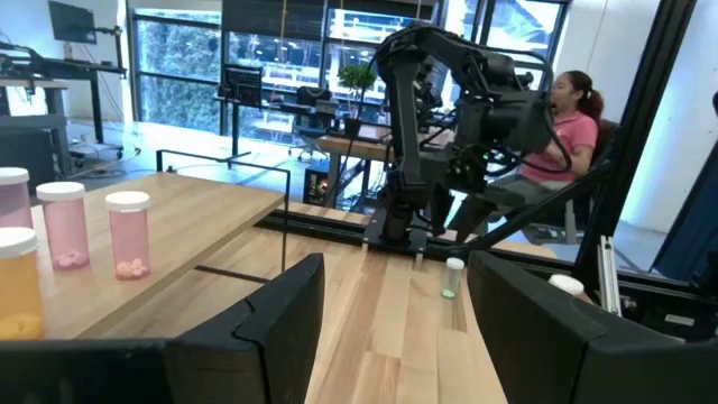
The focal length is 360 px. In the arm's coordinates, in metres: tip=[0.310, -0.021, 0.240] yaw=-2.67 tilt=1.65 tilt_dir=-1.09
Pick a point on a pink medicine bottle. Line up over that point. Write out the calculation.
Pink medicine bottle: at (16, 217)
Where the gripper would land: below the image
Gap right in the image ≈ -0.268 m
Gap up in the image ≈ 0.164 m
Image right, in the arm's axes = (cos(yaw), sin(yaw)) = (cos(-2.67), sin(-2.67)) = (-0.891, -0.454)
Image up, in the arm's axes = (-sin(yaw), cos(yaw)) = (0.454, -0.891)
Move = gap right * image right + gap up * image up = -0.268 * (-0.891, -0.454) + 0.164 * (0.454, -0.891) = (0.313, -0.024) m
Goal = tip + move = (0.310, -0.021) + (0.313, -0.024) = (0.623, -0.045) m
Length of the move = sqrt(0.313^2 + (-0.024)^2) = 0.314 m
Lined up before the move (within 0.02 m)? 0.314 >= 0.02, so no
